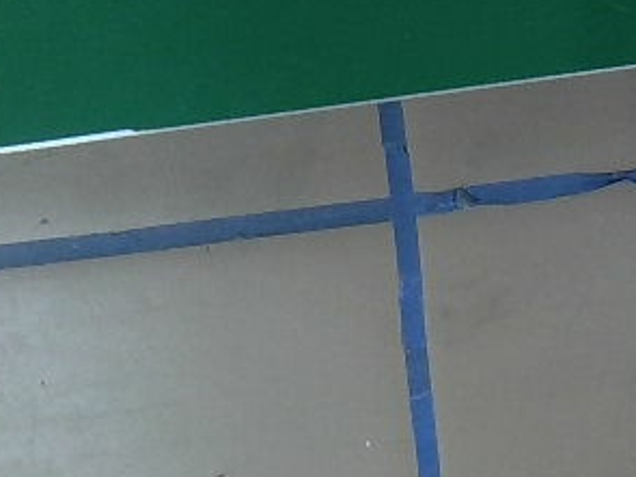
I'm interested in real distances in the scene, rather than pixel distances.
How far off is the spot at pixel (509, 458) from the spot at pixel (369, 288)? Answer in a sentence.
The actual distance between the spot at pixel (369, 288) and the spot at pixel (509, 458) is close to 10.3 cm.
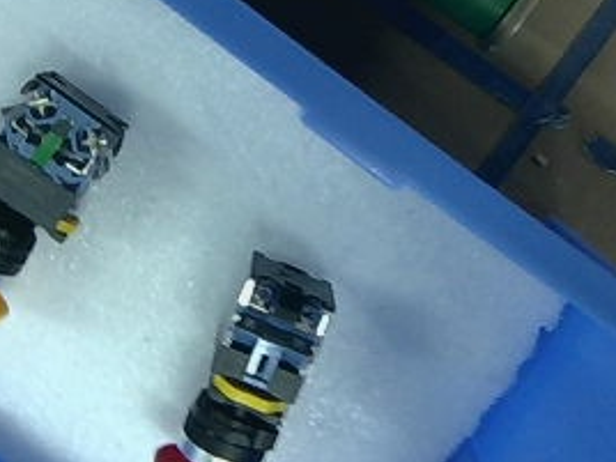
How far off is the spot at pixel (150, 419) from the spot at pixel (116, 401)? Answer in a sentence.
The actual distance between the spot at pixel (116, 401) and the spot at pixel (150, 419) is close to 1.4 cm.
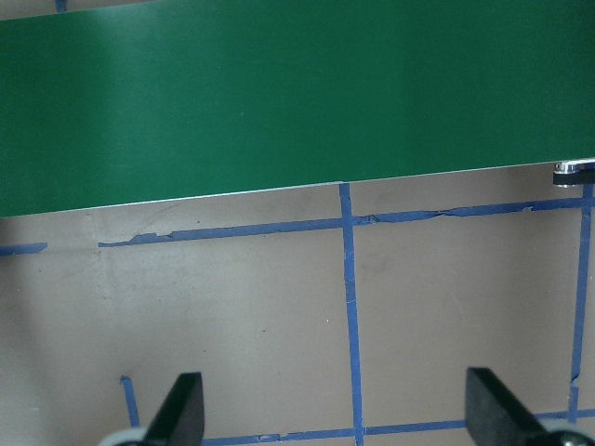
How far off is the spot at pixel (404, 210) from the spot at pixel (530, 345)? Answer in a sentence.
The actual distance between the spot at pixel (530, 345) and the spot at pixel (404, 210) is close to 20.3 cm.
